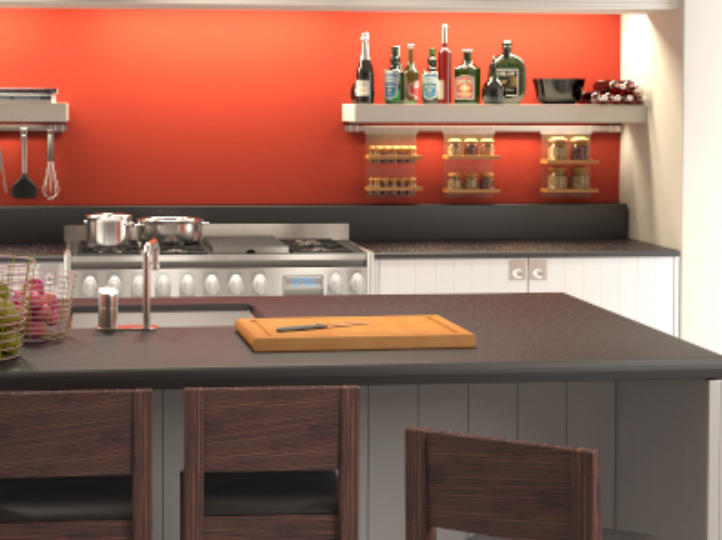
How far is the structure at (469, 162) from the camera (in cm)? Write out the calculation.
Edge pixels: (468, 127), (469, 197)
Physical size ≈ 33.1 cm
Size in pixels = √((469 − 468)² + (197 − 127)²) = 70 px
Focal length ≈ 1610 px
Depth = focal length × physical size / size in pixels = 1610 × 33.1 / 70 = 761.3 cm
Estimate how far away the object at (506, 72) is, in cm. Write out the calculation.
Edge pixels: (510, 40), (505, 103)
Physical size ≈ 29.8 cm
Size in pixels = √((510 − 505)² + (103 − 40)²) = 63 px
Depth = focal length × physical size / size in pixels = 1610 × 29.8 / 63 = 761.6 cm
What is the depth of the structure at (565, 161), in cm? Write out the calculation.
Edge pixels: (568, 127), (568, 195)
Physical size ≈ 33.0 cm
Size in pixels = 195 − 127 = 68 px
Depth = focal length × physical size / size in pixels = 1610 × 33.0 / 68 = 781.3 cm
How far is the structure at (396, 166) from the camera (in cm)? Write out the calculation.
Edge pixels: (392, 126), (392, 197)
Physical size ≈ 33.5 cm
Size in pixels = 197 − 126 = 71 px
Depth = focal length × physical size / size in pixels = 1610 × 33.5 / 71 = 759.6 cm
